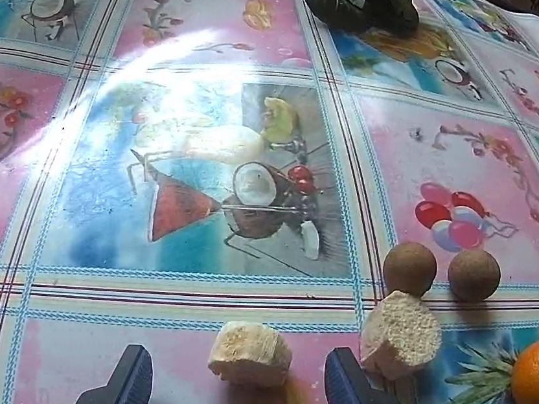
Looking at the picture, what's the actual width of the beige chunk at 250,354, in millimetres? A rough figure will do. 25 mm
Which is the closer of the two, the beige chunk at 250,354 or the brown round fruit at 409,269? the beige chunk
